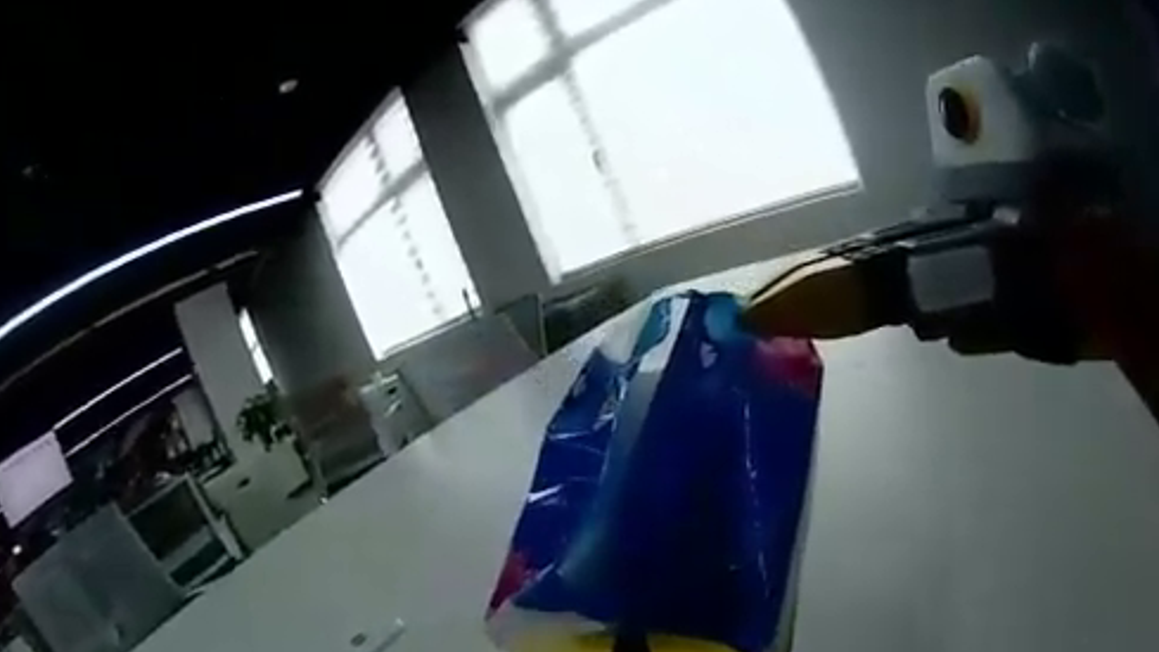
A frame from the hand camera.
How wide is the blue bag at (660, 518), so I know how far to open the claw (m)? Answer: It measures about 0.079m.
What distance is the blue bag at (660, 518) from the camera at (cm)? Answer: 12.4cm, roughly.
